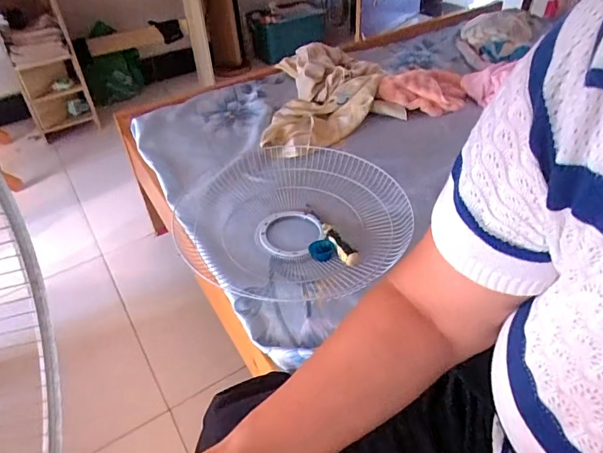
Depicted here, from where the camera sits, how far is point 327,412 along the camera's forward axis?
13.82 inches

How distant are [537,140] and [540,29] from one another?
62.61 inches

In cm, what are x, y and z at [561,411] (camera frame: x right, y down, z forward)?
(14.1, 10.0, 24.9)

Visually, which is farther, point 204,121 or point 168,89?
point 168,89

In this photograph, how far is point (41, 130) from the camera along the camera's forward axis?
5.833 feet

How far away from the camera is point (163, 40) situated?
77.80 inches

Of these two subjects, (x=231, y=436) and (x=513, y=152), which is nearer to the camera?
(x=513, y=152)

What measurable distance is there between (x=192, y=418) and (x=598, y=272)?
0.90m

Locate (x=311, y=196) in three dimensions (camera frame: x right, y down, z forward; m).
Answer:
(0.021, -0.061, 0.922)

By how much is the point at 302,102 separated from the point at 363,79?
166 millimetres

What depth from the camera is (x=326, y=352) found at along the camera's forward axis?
375 millimetres

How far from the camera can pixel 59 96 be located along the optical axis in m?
1.75

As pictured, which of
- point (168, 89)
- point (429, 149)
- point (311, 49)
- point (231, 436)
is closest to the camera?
point (231, 436)

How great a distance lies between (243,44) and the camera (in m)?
2.25

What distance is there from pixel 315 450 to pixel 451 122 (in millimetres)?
966

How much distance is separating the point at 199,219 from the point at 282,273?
219 mm

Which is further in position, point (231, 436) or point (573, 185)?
point (231, 436)

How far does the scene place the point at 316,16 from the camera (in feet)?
7.51

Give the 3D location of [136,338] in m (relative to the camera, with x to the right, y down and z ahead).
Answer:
(-0.415, 0.280, 1.121)

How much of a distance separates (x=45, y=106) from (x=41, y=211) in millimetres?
477

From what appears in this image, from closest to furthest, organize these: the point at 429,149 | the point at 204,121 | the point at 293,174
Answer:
the point at 293,174, the point at 429,149, the point at 204,121

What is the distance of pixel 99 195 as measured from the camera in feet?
5.26

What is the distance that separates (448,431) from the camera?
47.6cm
